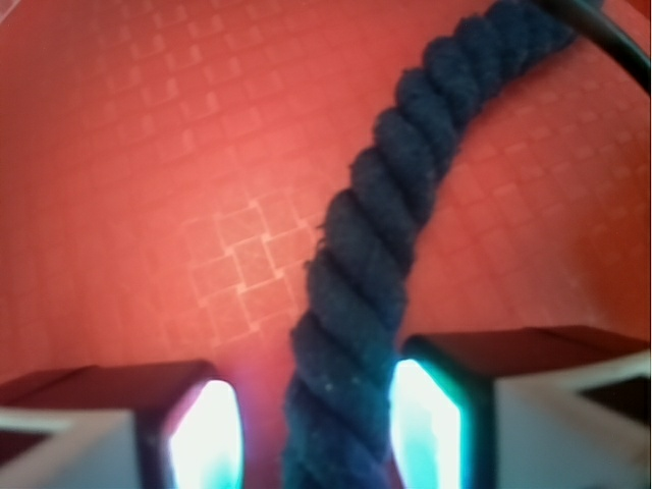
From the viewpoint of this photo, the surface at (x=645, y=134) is 85 mm away.
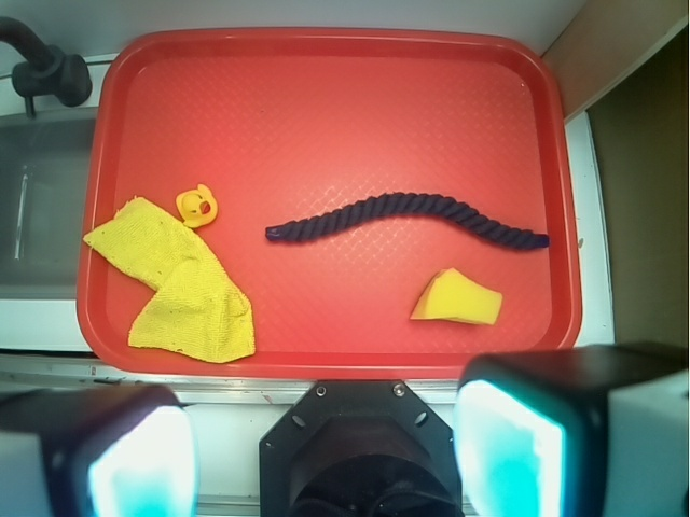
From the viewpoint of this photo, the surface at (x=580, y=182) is 313 mm away.
